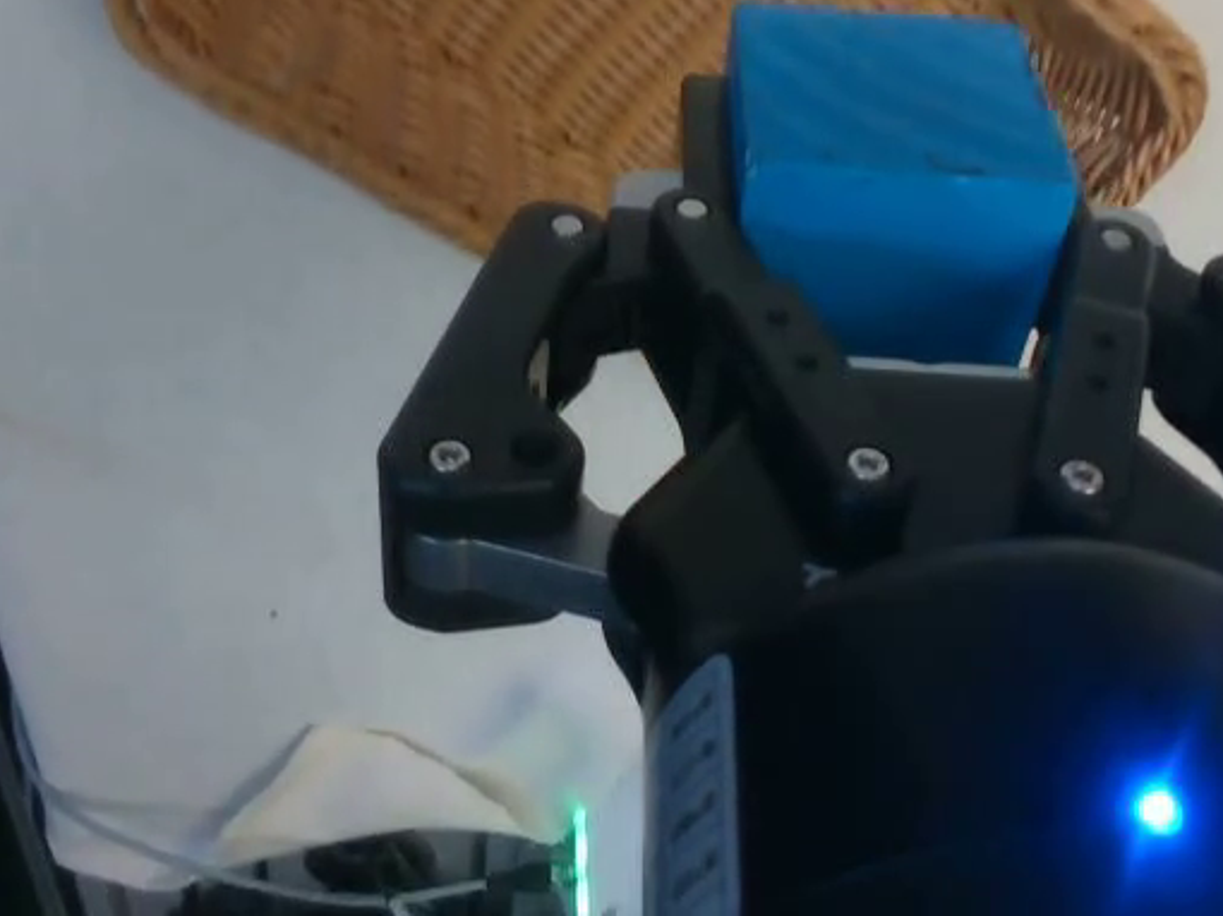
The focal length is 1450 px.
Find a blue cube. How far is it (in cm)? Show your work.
Pixel: (900, 149)
Edge pixels: (736, 173), (1078, 200)
Apparent size = sqrt((1078 - 736)**2 + (200 - 173)**2) = 343 px
Actual size ~ 4.2 cm
Distance from the camera = focal length * actual size / apparent size = 1450 * 4.2 / 343 = 17.8 cm
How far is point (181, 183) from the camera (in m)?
0.518
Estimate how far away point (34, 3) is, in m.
0.469
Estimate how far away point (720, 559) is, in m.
0.137
